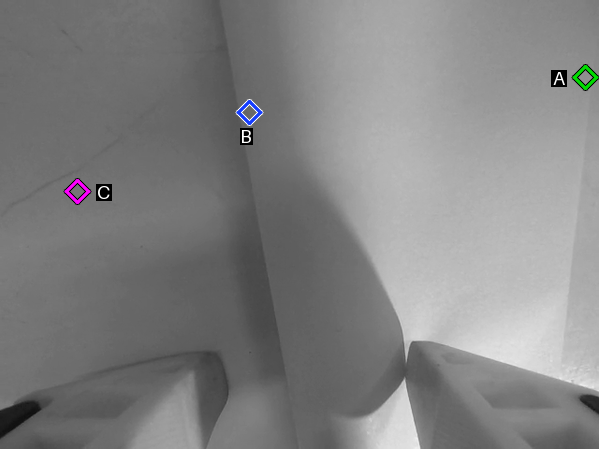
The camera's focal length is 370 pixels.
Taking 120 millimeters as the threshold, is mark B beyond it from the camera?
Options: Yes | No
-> No
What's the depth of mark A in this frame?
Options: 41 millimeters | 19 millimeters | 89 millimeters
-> 89 millimeters
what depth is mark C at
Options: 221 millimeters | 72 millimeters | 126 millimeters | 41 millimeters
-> 72 millimeters
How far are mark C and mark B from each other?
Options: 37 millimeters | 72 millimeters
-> 37 millimeters
